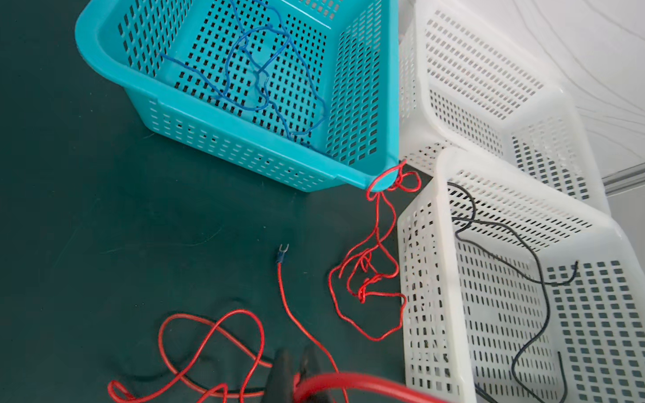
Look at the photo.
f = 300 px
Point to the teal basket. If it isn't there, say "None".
[238, 126]
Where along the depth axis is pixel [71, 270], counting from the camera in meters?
0.212 m
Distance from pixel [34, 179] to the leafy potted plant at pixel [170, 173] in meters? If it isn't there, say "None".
None
